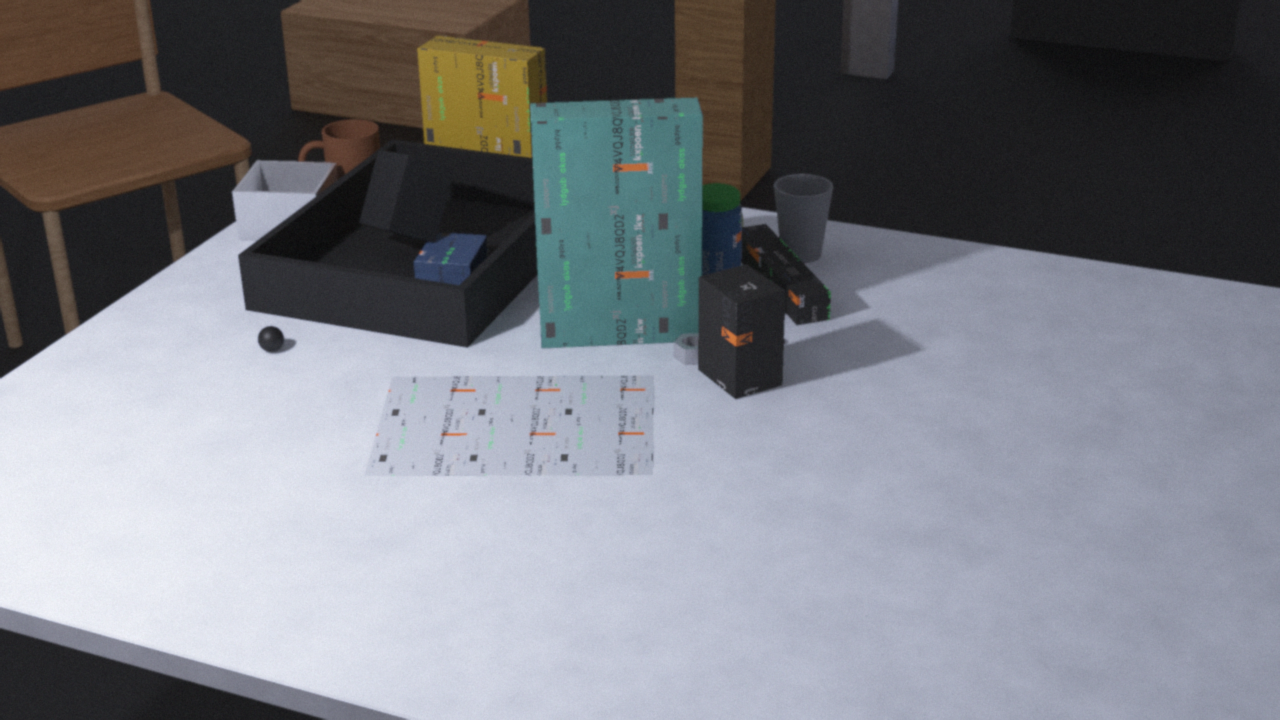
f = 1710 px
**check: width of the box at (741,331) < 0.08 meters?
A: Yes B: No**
B

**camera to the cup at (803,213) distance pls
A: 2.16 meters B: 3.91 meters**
A

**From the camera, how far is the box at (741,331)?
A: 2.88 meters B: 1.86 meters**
B

